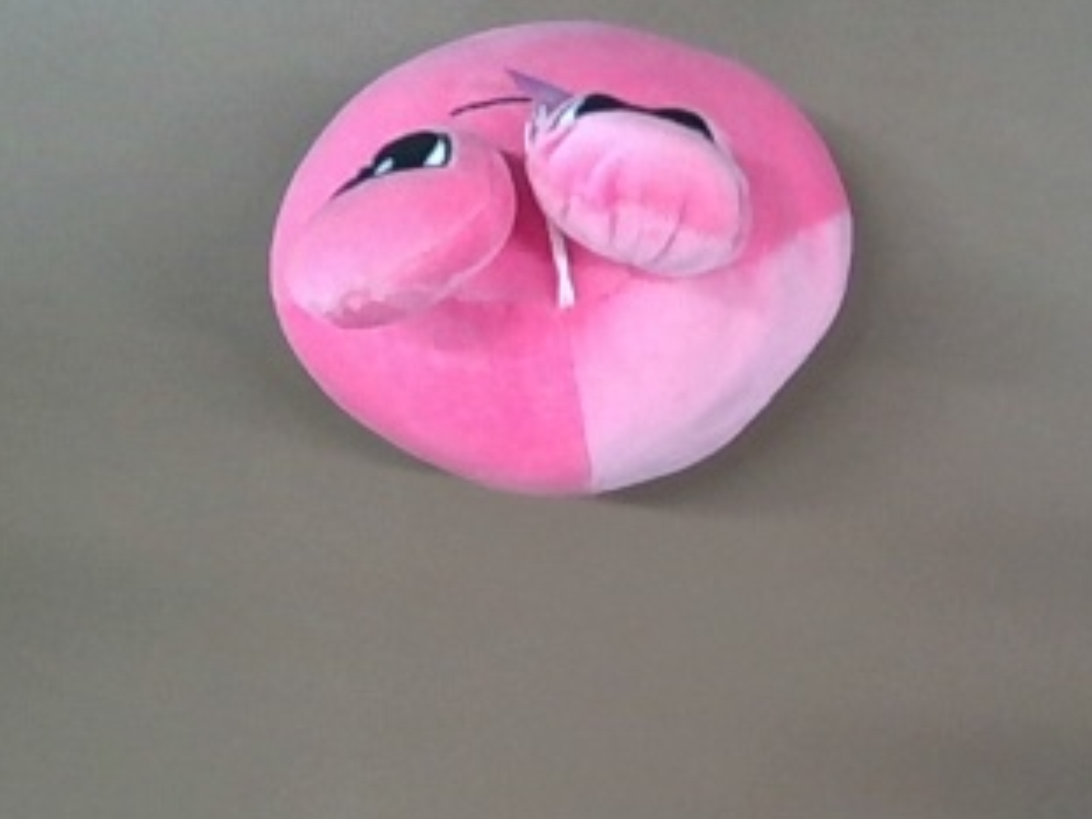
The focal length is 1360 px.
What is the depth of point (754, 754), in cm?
57.0
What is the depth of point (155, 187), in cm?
50.3
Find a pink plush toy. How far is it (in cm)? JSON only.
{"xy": [561, 246], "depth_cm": 35.5}
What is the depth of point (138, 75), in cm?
49.2
